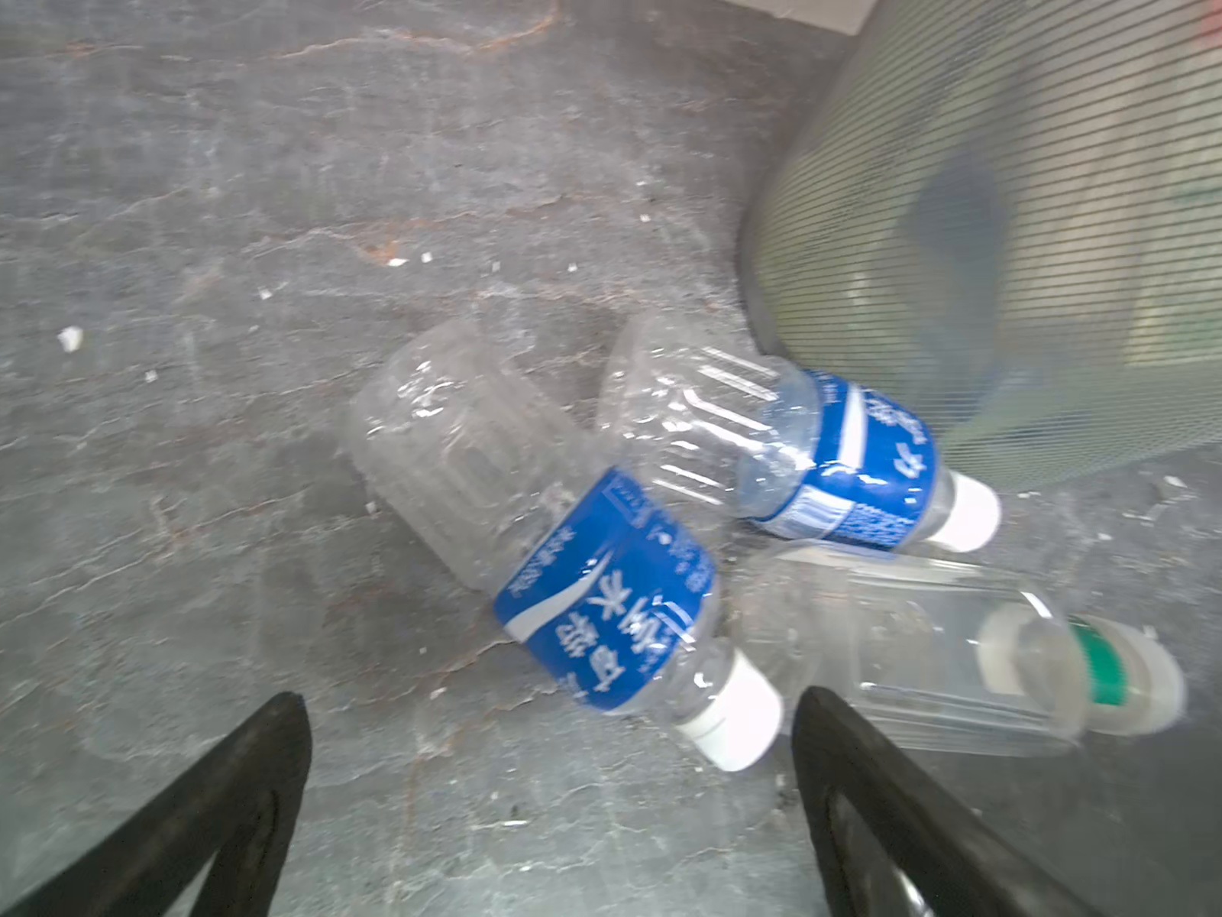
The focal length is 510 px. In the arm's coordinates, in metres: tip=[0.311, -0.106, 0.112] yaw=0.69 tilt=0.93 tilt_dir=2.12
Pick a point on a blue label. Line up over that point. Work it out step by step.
Blue label: pixel (602, 600)
Where the gripper would land: (495, 716)
Offset right in the picture ≈ 0.023 m
Offset up in the picture ≈ 0.028 m
Picture right, in the arm's axes = (cos(yaw), sin(yaw)) = (cos(0.69), sin(0.69)) = (0.771, 0.637)
Picture up, in the arm's axes = (-sin(yaw), cos(yaw)) = (-0.637, 0.771)
Move = offset right × picture right + offset up × picture up = 0.023 × (0.771, 0.637) + 0.028 × (-0.637, 0.771) = (0.000, 0.036) m
New position = tip + move = (0.311, -0.106) + (0.000, 0.036) = (0.311, -0.070) m
Length of the move = √(0.000² + 0.036²) = 0.036 m
Lined up before the move (within 0.02 m)? 0.036 ≥ 0.02, so no
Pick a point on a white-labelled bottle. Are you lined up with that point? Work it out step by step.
White-labelled bottle: pixel (943, 647)
Where the gripper would land: (495, 716)
Offset right in the picture ≈ 0.143 m
Offset up in the picture ≈ 0.018 m
Picture right, in the arm's axes = (cos(yaw), sin(yaw)) = (cos(0.69), sin(0.69)) = (0.771, 0.637)
Picture up, in the arm's axes = (-sin(yaw), cos(yaw)) = (-0.637, 0.771)
Move = offset right × picture right + offset up × picture up = 0.143 × (0.771, 0.637) + 0.018 × (-0.637, 0.771) = (0.099, 0.105) m
New position = tip + move = (0.311, -0.106) + (0.099, 0.105) = (0.410, -0.001) m
Length of the move = √(0.099² + 0.105²) = 0.144 m
Lined up (within 0.02 m)? 0.144 ≥ 0.02, so no
